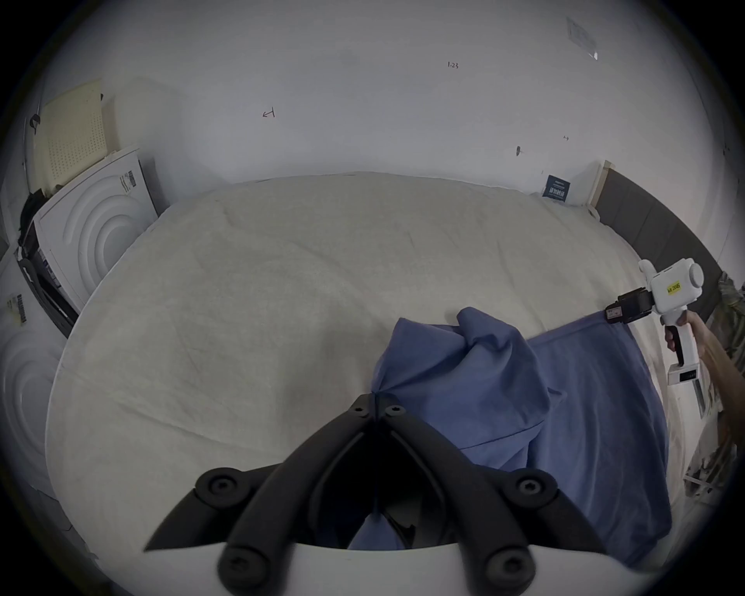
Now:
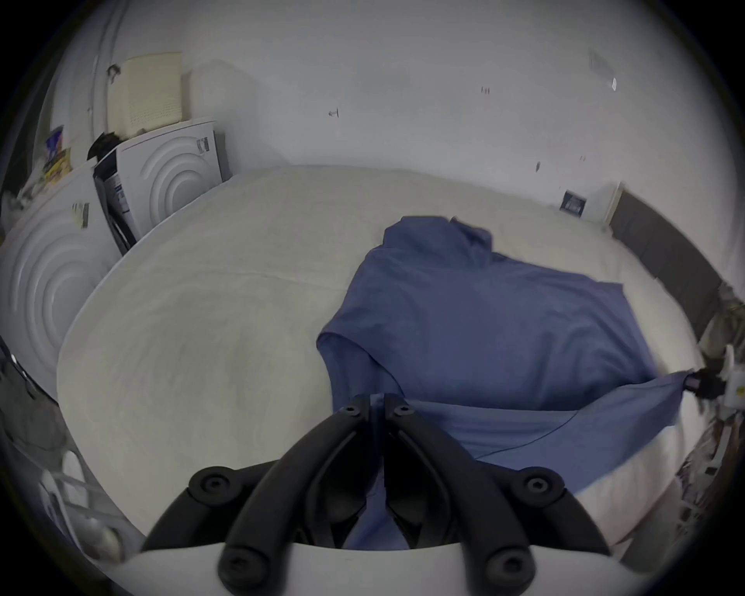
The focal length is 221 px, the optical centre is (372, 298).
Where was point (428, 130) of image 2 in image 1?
[386, 120]
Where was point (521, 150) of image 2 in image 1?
[497, 134]
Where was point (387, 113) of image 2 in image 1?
[332, 104]
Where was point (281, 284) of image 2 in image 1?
[203, 443]
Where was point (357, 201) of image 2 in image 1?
[295, 243]
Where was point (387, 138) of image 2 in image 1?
[336, 135]
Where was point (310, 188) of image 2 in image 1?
[237, 225]
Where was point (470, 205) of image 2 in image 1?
[451, 218]
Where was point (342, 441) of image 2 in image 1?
on the gripper
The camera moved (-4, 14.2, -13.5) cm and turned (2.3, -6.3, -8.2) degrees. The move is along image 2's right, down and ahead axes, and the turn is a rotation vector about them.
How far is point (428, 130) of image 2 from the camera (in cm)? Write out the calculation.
In image 1: (386, 120)
Lens distortion: too large to triangulate
Estimated depth ≈ 75.8 cm
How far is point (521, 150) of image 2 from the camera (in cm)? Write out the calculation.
In image 1: (497, 134)
Lens distortion: too large to triangulate
Estimated depth ≈ 72.0 cm
